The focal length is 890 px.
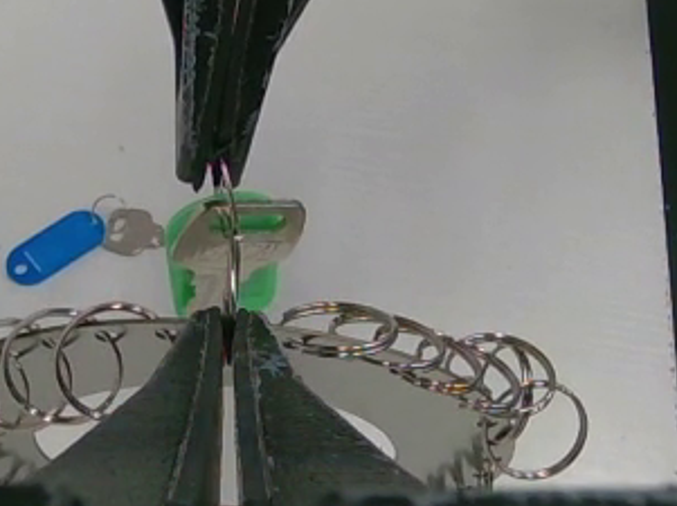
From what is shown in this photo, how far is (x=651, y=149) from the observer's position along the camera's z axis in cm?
45.7

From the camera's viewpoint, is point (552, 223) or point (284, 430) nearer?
point (284, 430)

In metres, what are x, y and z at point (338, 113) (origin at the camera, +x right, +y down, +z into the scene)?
(-0.001, -0.071, 0.449)

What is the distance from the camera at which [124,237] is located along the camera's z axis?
15.63 inches

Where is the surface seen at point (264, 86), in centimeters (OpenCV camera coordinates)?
(-1.2, -2.7, 14.4)

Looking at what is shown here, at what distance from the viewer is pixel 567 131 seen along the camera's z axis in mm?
457

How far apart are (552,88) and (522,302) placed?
0.431 ft

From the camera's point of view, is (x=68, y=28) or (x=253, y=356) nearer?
(x=253, y=356)

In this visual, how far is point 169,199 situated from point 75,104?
78 mm

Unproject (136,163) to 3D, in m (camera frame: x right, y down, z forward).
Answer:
(-0.098, -0.044, 0.421)

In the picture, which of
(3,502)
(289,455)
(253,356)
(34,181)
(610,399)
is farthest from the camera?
(34,181)

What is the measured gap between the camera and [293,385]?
10.9 cm

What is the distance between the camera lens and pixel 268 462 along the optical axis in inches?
3.32

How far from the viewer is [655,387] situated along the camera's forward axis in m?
0.387

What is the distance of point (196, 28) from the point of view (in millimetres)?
138

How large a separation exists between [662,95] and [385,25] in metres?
0.149

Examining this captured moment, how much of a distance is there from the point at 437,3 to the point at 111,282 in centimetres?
24.5

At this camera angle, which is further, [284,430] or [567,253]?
[567,253]

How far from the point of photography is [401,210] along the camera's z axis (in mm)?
421

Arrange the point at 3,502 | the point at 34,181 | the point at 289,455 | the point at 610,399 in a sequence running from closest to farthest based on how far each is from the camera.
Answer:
the point at 3,502 < the point at 289,455 < the point at 610,399 < the point at 34,181

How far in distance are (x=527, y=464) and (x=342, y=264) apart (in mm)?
114

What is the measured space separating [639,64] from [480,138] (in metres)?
0.108

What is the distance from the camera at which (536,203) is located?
0.432m
